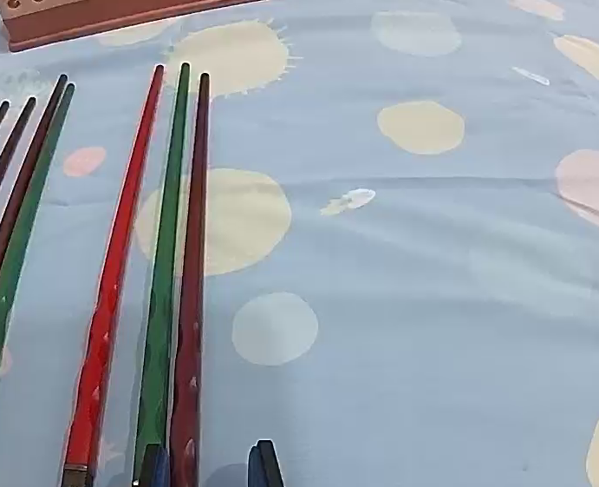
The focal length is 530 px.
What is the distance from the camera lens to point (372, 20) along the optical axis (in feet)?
0.900

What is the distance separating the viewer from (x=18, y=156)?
8.69 inches

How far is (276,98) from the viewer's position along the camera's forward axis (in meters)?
0.229

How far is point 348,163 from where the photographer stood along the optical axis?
0.649ft

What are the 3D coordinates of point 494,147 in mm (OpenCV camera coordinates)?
(77, -40, 201)

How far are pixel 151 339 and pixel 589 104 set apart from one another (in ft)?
0.713

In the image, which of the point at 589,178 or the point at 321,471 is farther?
the point at 589,178

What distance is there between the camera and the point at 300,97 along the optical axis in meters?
0.228

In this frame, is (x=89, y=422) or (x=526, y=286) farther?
(x=526, y=286)

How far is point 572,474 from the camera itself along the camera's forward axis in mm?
119

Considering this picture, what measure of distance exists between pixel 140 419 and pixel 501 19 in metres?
0.280

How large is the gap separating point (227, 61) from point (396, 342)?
6.67 inches

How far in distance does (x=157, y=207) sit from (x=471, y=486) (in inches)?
5.43

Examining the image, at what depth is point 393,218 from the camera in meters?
0.178

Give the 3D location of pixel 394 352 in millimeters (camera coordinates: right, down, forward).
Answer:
(27, 29, 146)

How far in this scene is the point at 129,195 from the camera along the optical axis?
0.624 feet

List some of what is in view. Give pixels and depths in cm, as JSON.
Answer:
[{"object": "green chopstick", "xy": [166, 266], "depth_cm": 16.8}, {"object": "dark red chopstick", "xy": [187, 354], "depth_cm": 14.6}]

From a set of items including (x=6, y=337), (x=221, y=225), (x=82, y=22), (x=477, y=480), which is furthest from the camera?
(x=82, y=22)
